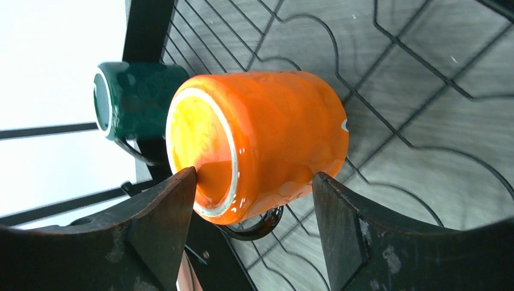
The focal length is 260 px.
Seen from the wrist camera, the green mug at pixel (136, 86) is offset from the fingertips by 11.9 cm to the left.
Centering the tool tip on the orange mug at pixel (256, 124) calls for a sideways translation of 0.2 cm to the right.
Ignoring sideways offset, the green mug at pixel (136, 86) is ahead of the fingertips along the tool axis by 12.9 cm.
